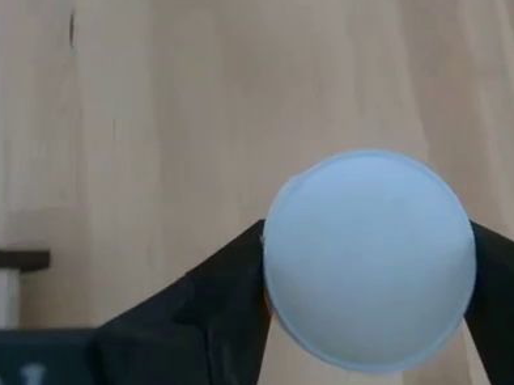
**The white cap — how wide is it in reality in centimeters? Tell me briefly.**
Somewhere near 4.4 cm.

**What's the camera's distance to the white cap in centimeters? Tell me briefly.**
Approximately 8.8 cm.

